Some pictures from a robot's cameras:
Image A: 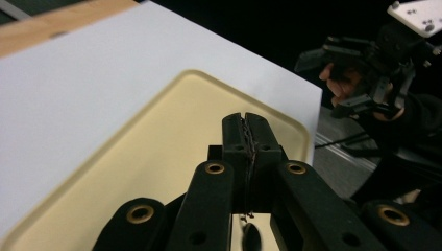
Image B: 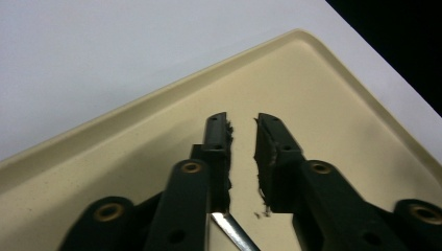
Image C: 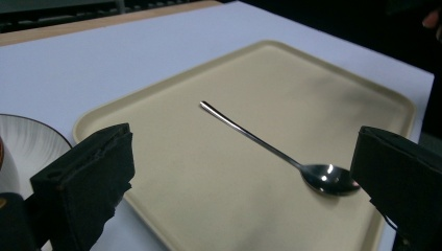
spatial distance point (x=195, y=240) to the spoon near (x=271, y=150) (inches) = 4.7
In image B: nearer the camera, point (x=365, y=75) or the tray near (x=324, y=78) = tray near (x=324, y=78)
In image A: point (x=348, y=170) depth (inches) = 52.4
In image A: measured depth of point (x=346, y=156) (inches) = 55.7
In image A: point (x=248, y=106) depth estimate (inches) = 17.0
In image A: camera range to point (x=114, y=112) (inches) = 13.1
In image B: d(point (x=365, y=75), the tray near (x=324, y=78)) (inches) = 4.5
